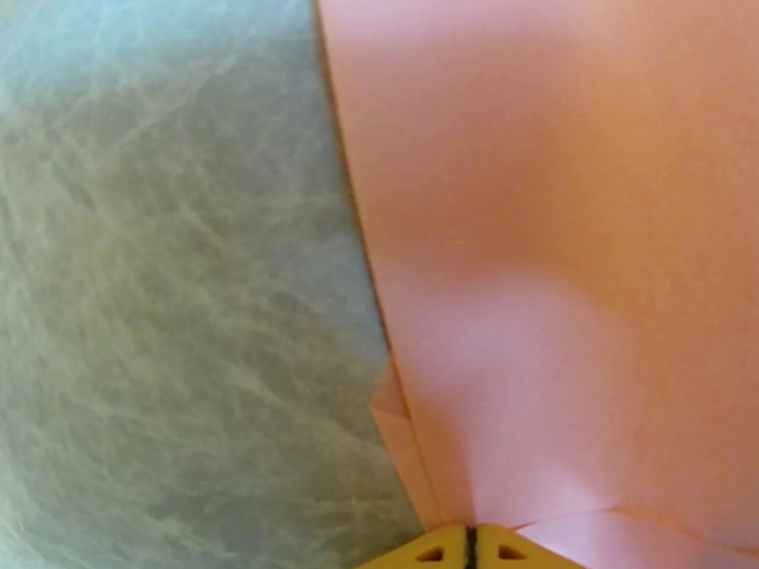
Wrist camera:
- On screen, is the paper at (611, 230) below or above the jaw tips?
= above
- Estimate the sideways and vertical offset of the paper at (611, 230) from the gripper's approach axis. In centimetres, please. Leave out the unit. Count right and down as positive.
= [3.3, -5.4]
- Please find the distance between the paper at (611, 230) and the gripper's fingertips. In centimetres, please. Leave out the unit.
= 6.6
